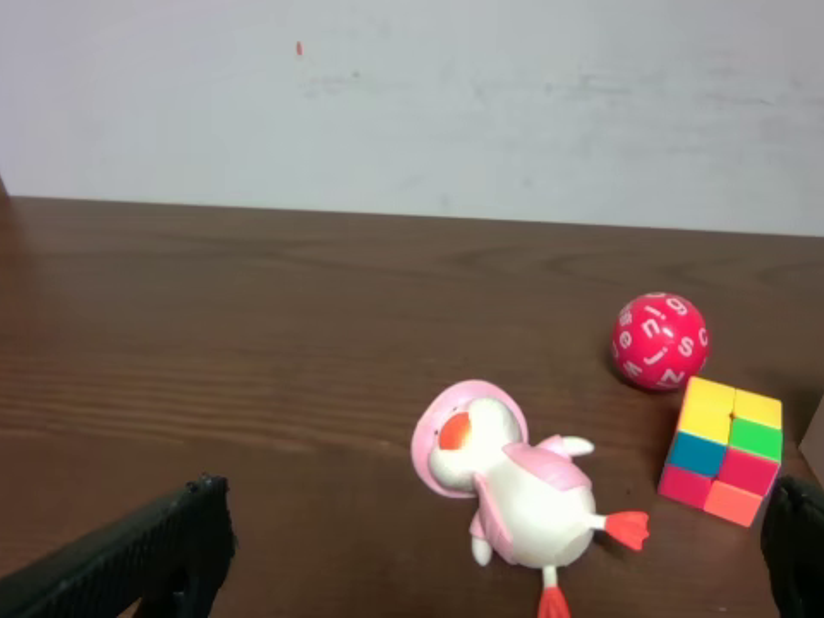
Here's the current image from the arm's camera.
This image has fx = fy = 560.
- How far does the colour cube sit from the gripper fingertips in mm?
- About 221 mm
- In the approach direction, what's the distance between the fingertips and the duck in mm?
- About 105 mm
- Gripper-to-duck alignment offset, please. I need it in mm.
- 21 mm to the right / 115 mm down
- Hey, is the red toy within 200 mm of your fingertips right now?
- No
